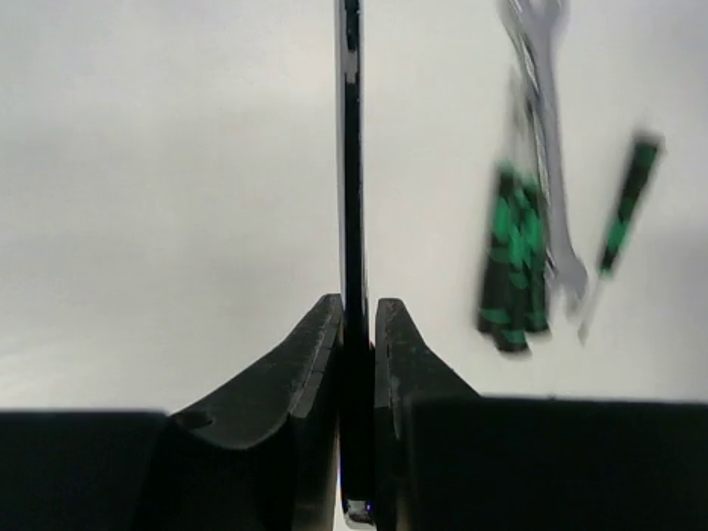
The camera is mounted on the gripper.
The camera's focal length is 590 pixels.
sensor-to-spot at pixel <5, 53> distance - 19.2 cm
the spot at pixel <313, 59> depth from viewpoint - 25.0 cm
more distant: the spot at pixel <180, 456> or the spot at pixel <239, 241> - The spot at pixel <239, 241>
